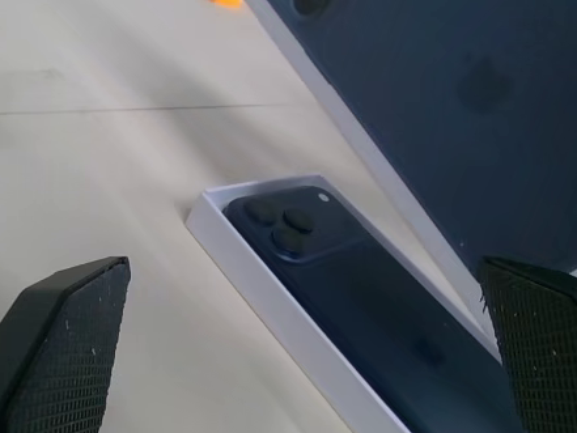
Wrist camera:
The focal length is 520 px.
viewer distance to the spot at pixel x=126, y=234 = 21.1 centimeters
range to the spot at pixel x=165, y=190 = 24.5 centimeters
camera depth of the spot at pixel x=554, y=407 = 7.9 centimeters
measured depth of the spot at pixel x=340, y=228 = 26.0 centimeters
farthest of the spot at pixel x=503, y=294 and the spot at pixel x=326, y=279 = the spot at pixel x=326, y=279
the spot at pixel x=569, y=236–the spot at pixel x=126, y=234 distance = 16.0 centimeters
